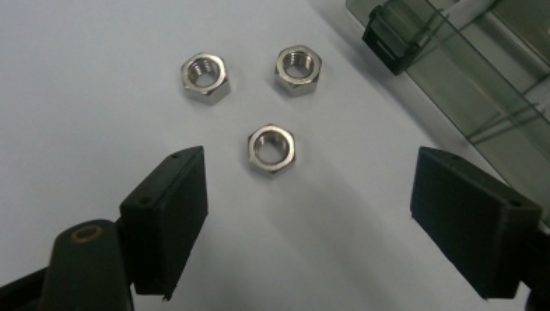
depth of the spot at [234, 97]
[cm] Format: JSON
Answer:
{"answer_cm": 15.1}
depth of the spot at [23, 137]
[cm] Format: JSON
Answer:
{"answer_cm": 14.5}
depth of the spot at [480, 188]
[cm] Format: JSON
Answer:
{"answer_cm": 6.9}
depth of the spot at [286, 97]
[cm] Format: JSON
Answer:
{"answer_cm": 15.2}
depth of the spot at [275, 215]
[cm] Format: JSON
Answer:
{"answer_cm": 13.7}
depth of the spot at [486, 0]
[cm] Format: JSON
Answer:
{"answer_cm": 14.3}
